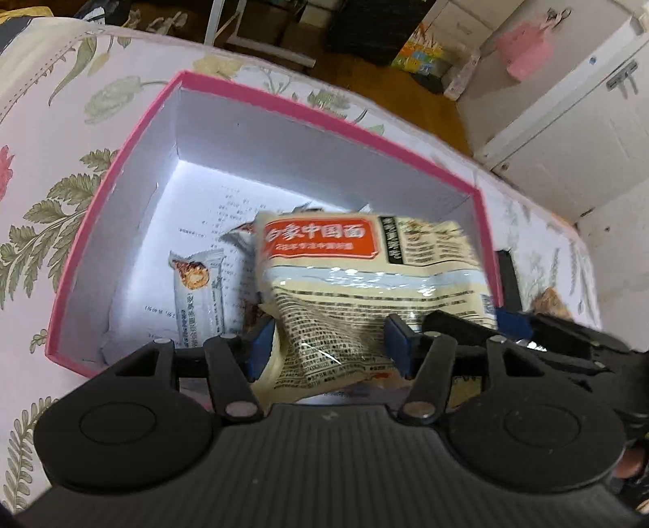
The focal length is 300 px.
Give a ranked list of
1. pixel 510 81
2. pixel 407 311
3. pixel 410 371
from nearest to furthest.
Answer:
pixel 410 371 < pixel 407 311 < pixel 510 81

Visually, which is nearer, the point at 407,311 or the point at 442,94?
the point at 407,311

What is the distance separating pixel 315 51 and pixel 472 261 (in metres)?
1.39

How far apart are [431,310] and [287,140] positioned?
0.563 ft

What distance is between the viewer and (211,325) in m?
0.21

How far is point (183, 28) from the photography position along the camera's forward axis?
2.940ft

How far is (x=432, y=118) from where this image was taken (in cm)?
135.7

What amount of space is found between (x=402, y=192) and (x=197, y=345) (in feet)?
0.73

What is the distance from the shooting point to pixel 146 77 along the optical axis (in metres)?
0.30

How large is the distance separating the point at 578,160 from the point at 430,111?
86.2 centimetres

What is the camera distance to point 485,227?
25.4 cm

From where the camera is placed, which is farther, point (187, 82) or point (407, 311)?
point (187, 82)

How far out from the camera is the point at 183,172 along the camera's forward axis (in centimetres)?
26.2

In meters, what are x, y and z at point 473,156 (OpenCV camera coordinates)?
(0.733, -0.475, 1.350)

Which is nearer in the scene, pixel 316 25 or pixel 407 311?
pixel 407 311

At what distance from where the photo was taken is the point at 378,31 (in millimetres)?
1146

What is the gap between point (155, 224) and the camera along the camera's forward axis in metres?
0.23

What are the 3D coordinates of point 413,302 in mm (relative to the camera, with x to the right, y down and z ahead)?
(48, 29, 165)

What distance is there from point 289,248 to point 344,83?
1.25 metres

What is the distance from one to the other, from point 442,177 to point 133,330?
0.961 feet

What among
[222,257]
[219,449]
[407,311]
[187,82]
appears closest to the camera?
[219,449]

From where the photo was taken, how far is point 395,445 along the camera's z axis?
49mm

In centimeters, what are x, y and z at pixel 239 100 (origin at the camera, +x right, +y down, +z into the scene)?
(-6.7, -11.3, 20.2)
